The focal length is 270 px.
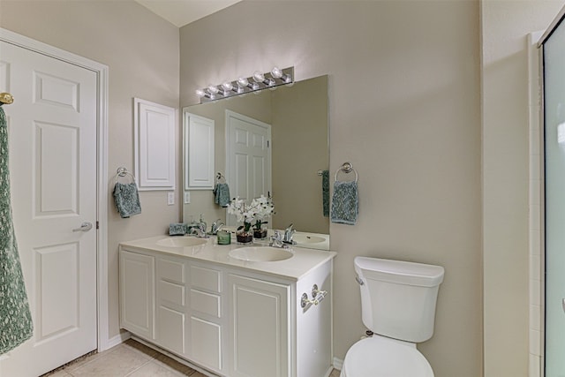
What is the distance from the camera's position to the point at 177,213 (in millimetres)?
2561

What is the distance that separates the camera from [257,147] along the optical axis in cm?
212

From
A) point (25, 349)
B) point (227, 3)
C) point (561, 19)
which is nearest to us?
point (561, 19)

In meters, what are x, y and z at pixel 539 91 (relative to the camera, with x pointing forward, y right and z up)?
(1.21, 1.17, 0.44)

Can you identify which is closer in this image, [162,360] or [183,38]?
[162,360]

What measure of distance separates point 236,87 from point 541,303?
2293 millimetres

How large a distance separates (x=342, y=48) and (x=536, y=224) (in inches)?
56.9

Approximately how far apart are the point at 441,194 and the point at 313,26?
1395mm

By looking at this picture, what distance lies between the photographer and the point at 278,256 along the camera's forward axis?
1.84 metres

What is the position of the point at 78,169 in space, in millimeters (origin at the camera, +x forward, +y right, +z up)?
(1863, -1435, 130)

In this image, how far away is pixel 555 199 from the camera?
1124 mm

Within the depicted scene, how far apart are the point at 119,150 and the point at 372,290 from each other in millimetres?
2103

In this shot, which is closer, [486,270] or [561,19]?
[561,19]

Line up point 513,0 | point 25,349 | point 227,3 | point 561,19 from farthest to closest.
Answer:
point 227,3 → point 25,349 → point 513,0 → point 561,19

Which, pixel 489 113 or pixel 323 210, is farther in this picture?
pixel 323 210

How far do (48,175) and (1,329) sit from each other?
944mm

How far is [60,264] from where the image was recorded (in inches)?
69.9

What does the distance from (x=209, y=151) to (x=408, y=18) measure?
1748 millimetres

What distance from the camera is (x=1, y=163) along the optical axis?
1164 millimetres

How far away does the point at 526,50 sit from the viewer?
48.5 inches

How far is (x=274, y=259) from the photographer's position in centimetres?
187

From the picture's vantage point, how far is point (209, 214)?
2369 millimetres

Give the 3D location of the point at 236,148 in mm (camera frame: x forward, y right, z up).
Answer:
(2201, -384, 329)
